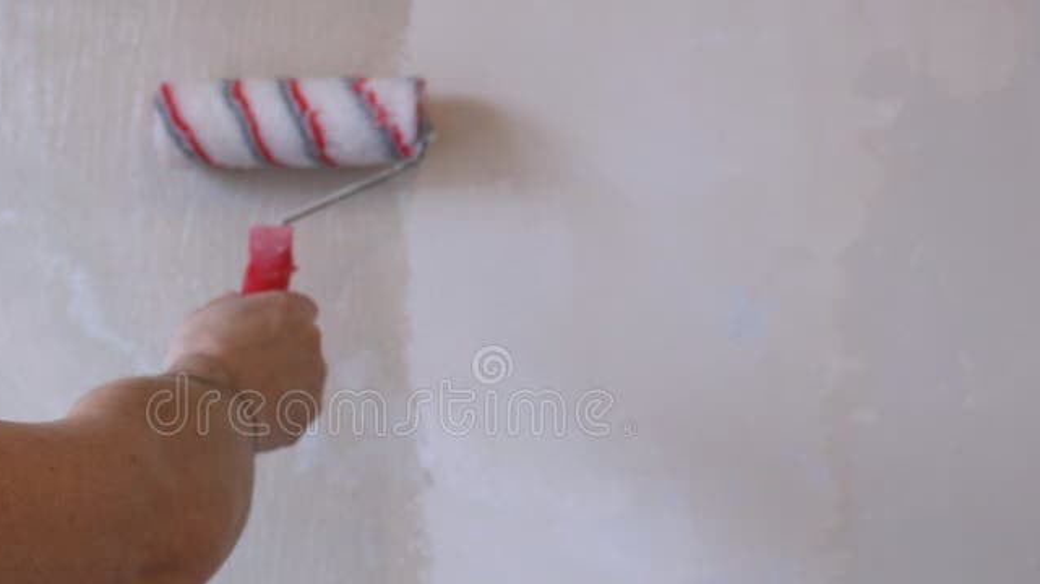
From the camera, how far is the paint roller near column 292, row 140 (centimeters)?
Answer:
118.3 cm
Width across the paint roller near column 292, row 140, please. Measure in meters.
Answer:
0.200 m
